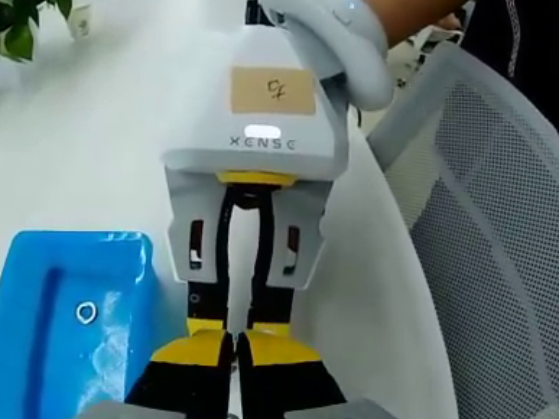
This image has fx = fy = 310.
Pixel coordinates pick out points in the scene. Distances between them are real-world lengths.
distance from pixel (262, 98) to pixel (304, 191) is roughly 8 cm
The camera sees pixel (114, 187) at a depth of 28 cm.
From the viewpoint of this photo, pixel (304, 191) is 15 cm away.
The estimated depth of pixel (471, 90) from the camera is 26 cm.
